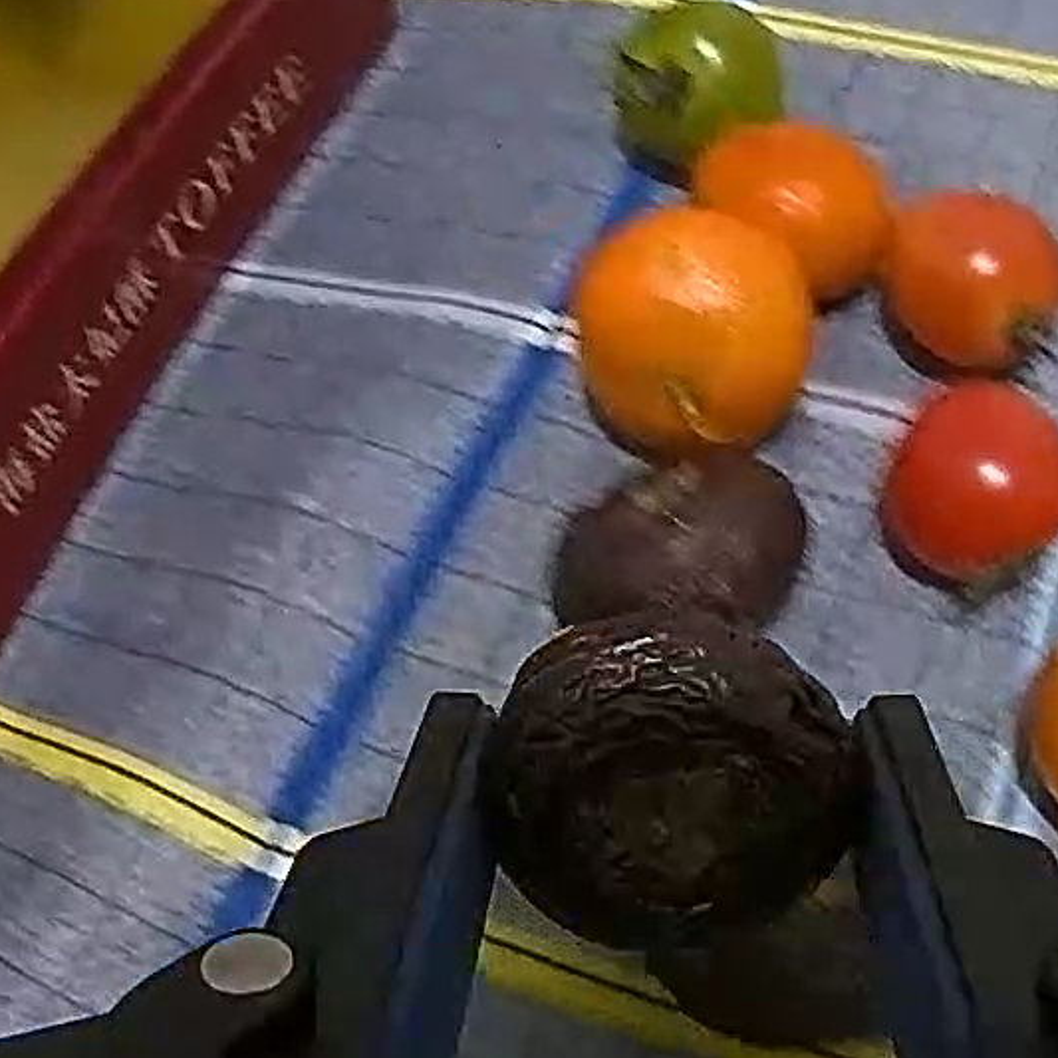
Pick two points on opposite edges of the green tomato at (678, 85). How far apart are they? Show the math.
Physical size: about 3.8 cm
Endpoints: (616, 130), (767, 24)
Apparent size = sqrt((767 - 616)^2 + (130 - 24)^2) = 184 px
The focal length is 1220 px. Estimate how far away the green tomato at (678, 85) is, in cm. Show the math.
Distance = focal length * physical size / apparent size = 1220 * 3.8 / 184 = 25.2 cm
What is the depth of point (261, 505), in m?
0.21
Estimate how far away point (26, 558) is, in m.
0.20
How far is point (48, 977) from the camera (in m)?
0.16
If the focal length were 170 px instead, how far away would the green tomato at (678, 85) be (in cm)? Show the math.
Distance = focal length * physical size / apparent size = 170 * 3.8 / 184 = 3.5 cm
